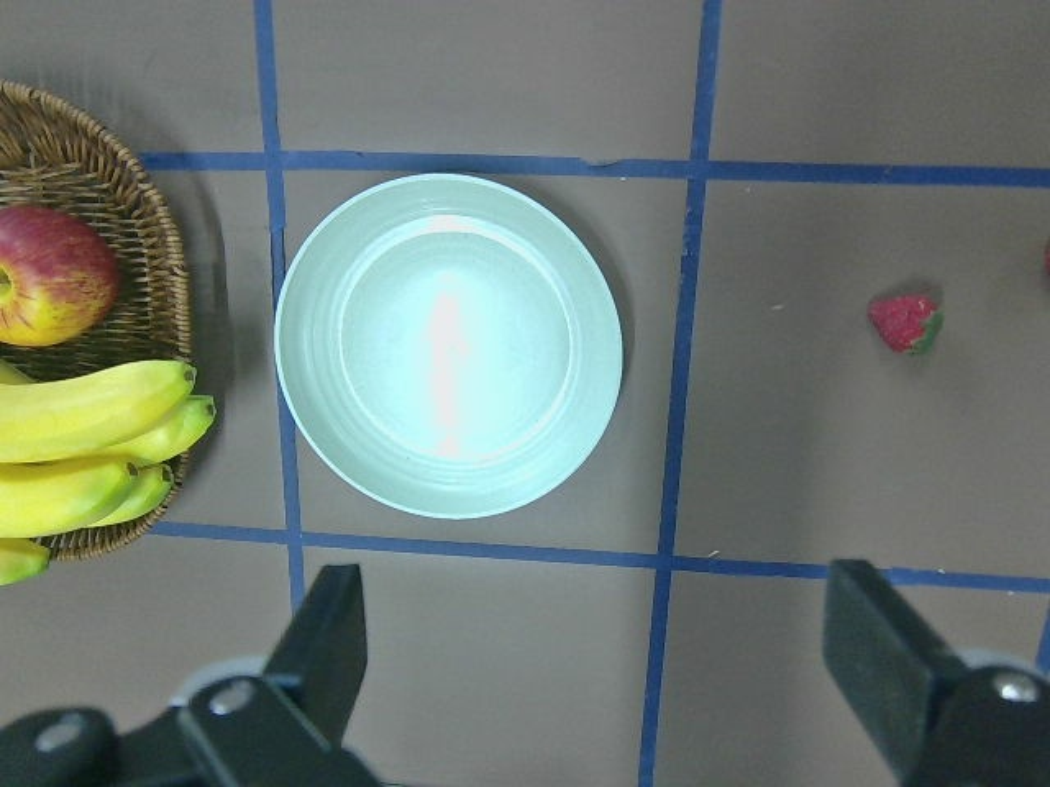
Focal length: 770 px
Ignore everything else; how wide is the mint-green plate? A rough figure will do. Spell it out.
Twenty centimetres
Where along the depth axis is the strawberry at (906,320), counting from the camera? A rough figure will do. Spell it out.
Forty centimetres
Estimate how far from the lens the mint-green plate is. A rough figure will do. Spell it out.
Forty-five centimetres
